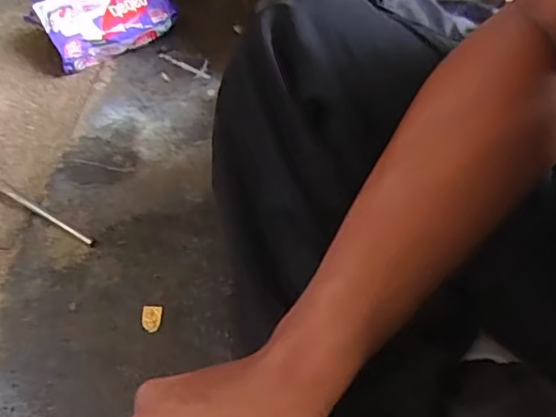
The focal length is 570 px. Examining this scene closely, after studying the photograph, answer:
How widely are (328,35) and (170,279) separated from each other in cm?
26.1

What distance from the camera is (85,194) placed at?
22.37 inches

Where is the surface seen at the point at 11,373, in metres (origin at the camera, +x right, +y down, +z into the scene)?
(-0.215, 0.134, 0.453)

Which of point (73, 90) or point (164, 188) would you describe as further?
point (73, 90)

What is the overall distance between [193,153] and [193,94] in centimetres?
8.9

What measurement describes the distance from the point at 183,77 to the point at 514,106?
44.9 centimetres

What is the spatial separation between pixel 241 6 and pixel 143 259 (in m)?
0.353

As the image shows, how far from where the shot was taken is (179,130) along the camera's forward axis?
0.620 metres

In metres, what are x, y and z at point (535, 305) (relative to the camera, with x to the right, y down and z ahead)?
(0.171, 0.064, 0.390)

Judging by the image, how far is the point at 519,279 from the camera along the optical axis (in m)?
0.392

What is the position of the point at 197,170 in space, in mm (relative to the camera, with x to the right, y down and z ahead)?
(-84, -39, 590)

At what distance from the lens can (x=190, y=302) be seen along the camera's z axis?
50.1 cm

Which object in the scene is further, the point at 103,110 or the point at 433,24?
the point at 103,110

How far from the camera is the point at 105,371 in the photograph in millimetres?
464

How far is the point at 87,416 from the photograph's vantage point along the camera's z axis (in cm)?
44.4

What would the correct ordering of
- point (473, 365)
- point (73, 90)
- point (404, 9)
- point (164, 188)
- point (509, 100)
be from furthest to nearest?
point (73, 90)
point (164, 188)
point (404, 9)
point (473, 365)
point (509, 100)

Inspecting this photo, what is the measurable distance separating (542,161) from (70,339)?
38.3 centimetres

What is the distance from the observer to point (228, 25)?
713 millimetres

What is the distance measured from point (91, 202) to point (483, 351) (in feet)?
1.258

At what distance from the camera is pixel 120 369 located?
46.4cm

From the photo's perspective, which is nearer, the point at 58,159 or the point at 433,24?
the point at 433,24

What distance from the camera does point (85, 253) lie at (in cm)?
52.4

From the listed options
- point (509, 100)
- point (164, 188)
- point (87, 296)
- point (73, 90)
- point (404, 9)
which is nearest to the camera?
point (509, 100)
